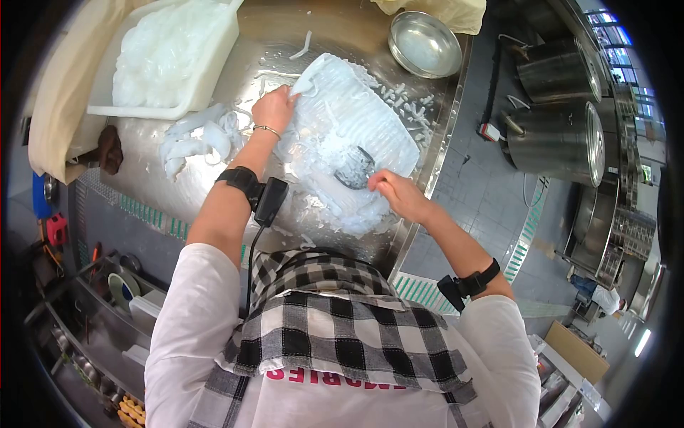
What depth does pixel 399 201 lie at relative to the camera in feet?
1.151

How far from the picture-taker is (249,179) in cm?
28.4

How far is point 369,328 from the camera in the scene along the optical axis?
7.53 inches

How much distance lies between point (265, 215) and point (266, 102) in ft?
0.661

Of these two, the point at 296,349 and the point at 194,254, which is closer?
the point at 296,349

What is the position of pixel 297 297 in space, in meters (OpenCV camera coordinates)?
(-0.047, 0.087, 0.216)

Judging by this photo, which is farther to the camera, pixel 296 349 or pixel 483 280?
pixel 483 280

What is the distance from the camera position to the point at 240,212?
272 millimetres

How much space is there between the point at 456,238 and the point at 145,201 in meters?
0.680

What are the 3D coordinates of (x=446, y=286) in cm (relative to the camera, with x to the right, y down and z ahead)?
(18.0, 12.3, 33.3)

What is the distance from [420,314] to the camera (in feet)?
0.706

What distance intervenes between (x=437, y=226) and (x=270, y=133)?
1.034ft

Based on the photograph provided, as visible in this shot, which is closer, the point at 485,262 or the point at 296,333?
the point at 296,333

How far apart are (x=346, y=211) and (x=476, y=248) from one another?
10.30 inches

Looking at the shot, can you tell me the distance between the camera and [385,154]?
435 mm

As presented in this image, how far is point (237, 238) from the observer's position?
26.3 cm

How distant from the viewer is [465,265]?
12.12 inches

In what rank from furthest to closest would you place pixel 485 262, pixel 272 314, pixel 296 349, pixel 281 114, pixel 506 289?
1. pixel 281 114
2. pixel 485 262
3. pixel 506 289
4. pixel 272 314
5. pixel 296 349

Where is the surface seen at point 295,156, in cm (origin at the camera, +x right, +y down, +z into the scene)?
(-9.0, -11.4, 41.4)

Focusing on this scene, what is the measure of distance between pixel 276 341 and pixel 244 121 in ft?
1.311

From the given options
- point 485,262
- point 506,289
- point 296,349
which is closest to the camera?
point 296,349

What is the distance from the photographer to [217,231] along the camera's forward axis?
0.233 m

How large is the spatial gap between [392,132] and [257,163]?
27.8cm
